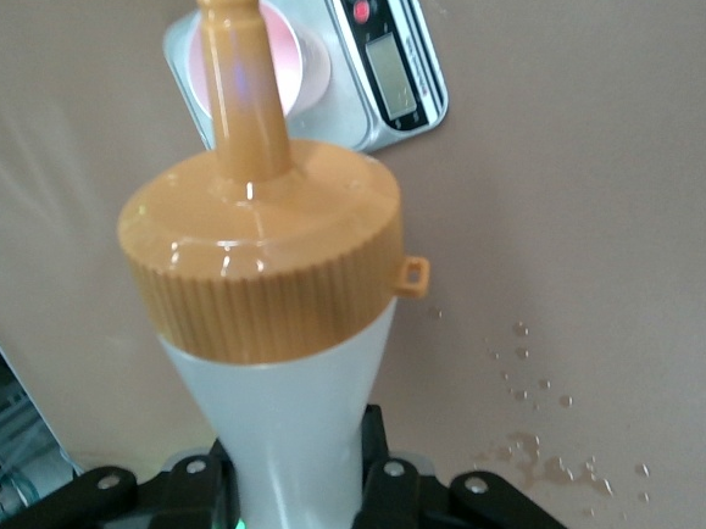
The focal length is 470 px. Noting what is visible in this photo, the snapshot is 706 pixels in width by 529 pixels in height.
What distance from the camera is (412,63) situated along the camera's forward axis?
1.118 ft

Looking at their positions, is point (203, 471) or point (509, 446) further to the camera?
point (509, 446)

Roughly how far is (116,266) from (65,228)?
0.077m

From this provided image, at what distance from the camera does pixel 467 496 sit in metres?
0.107

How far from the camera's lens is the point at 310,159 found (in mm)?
101

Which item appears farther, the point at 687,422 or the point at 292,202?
the point at 687,422

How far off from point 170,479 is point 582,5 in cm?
36.0

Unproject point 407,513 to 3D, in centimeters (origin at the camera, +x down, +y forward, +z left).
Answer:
(5.0, 9.6, -1.1)

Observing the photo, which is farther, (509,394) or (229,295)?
(509,394)

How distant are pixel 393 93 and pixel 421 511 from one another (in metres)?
0.306

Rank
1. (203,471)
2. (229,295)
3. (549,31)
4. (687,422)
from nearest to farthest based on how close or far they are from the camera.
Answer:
1. (229,295)
2. (203,471)
3. (549,31)
4. (687,422)

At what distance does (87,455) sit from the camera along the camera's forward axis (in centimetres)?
69.2

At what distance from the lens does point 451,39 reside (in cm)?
34.5

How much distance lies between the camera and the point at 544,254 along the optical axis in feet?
1.252

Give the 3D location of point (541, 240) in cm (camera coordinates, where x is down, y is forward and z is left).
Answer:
(-1.9, 37.8, -15.0)

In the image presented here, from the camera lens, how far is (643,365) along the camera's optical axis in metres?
0.390

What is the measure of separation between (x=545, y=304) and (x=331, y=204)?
0.351 metres

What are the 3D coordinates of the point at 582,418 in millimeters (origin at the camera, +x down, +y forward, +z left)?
(137, 424, -204)

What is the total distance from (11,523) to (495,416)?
42.2 centimetres

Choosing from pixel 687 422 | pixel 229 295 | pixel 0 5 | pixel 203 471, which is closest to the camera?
pixel 229 295

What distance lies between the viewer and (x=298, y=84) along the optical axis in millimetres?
268

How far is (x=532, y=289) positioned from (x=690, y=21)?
20.9 centimetres

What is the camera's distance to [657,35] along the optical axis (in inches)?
12.13
